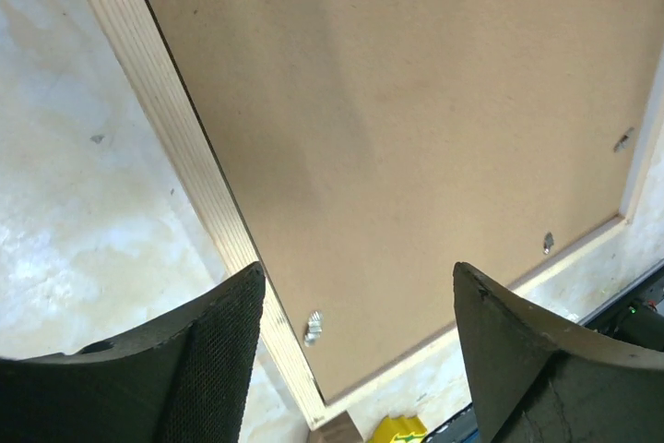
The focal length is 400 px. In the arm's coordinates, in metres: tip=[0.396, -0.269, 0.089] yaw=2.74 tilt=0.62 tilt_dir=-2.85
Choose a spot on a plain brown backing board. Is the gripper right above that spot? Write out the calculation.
Plain brown backing board: at (417, 122)
Spot straight below the gripper: (303, 214)
Offset right in the image ~ 0.063 m
Offset up in the image ~ 0.038 m
Image right, in the arm's axes = (cos(yaw), sin(yaw)) = (cos(2.74), sin(2.74)) = (-0.920, 0.391)
Image up, in the arm's axes = (-sin(yaw), cos(yaw)) = (-0.391, -0.920)
Move = offset right * image right + offset up * image up = 0.063 * (-0.920, 0.391) + 0.038 * (-0.391, -0.920) = (-0.073, -0.010) m
New position = tip + move = (0.396, -0.269) + (-0.073, -0.010) = (0.323, -0.279) m
Distance to move = sqrt((-0.073)**2 + (-0.010)**2) = 0.074 m
Lined up (within 0.02 m)? 0.074 >= 0.02, so no
